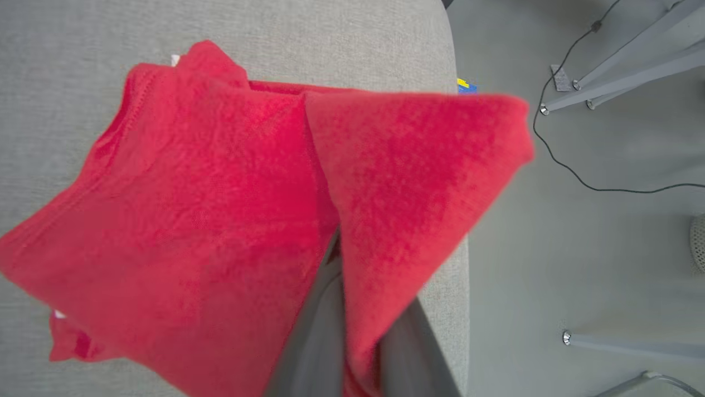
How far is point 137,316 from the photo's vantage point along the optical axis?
14.1 centimetres

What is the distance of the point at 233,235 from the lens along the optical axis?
0.156m

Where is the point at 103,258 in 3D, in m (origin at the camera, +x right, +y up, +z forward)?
(-0.133, -0.032, 0.141)

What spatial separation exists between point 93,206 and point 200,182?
0.058 meters

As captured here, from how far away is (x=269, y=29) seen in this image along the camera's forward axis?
0.211 metres

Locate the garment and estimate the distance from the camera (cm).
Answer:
(207,203), 15.7 cm

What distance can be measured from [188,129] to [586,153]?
4.422 ft

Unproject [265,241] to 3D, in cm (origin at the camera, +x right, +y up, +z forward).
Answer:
(-5.0, -2.4, 15.6)

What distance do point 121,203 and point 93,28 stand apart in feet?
0.408

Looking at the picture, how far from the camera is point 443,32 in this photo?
297 mm

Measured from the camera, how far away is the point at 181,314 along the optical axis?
0.144 meters

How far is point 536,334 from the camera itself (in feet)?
2.874

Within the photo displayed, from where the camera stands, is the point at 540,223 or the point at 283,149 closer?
the point at 283,149

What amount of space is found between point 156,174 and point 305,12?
0.175 meters

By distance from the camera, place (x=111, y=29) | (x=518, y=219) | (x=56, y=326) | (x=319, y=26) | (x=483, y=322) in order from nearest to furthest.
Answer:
(x=56, y=326) → (x=111, y=29) → (x=319, y=26) → (x=483, y=322) → (x=518, y=219)

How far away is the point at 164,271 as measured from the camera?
0.482 feet

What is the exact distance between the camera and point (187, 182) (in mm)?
156

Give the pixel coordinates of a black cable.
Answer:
(601, 190)

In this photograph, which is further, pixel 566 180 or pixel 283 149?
pixel 566 180
